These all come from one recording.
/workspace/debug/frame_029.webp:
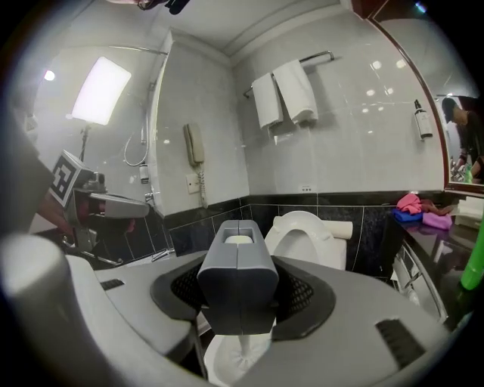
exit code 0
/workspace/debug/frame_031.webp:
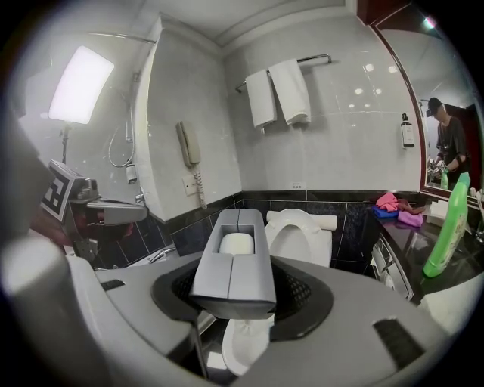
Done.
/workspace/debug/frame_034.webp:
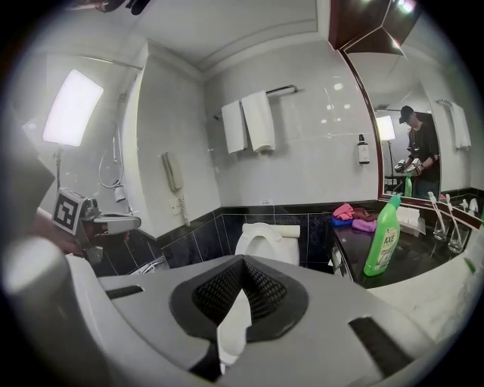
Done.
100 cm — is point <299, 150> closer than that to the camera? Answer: Yes.
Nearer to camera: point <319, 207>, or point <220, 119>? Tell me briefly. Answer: Pretty sure it's point <319, 207>.
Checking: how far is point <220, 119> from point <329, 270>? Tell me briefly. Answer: Somewhere around 146.5 cm.
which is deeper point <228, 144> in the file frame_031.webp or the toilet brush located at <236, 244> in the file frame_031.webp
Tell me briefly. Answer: That's point <228, 144> in the file frame_031.webp.
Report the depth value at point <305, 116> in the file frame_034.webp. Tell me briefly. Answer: About 55.7 cm.
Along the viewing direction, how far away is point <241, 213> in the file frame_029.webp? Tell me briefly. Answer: Somewhere near 77.4 cm.
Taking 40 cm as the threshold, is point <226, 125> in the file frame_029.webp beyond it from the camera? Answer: Yes.
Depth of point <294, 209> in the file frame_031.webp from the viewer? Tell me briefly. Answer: It's about 47.5 cm away.
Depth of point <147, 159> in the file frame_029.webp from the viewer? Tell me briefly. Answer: Approximately 69.6 cm.
